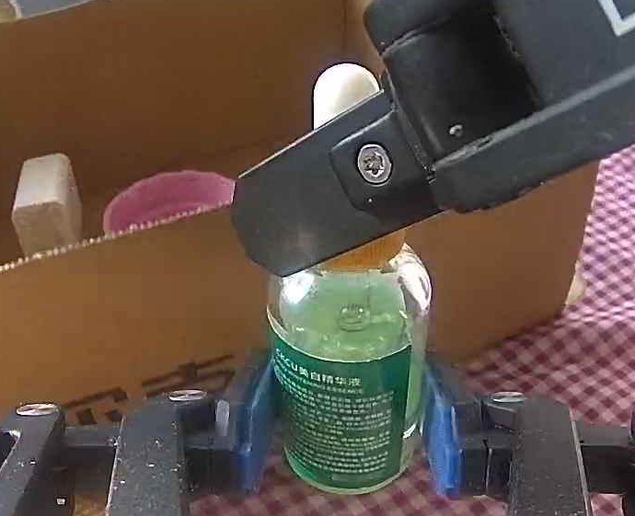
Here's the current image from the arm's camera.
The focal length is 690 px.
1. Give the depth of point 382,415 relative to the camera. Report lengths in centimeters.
about 12.6 cm
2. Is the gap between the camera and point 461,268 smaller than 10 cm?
nope
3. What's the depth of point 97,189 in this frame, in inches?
about 14.5 in
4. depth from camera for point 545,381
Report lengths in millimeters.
about 252 mm
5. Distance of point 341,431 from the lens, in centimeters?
about 12.7 cm
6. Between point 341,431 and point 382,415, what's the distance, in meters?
about 0.008 m
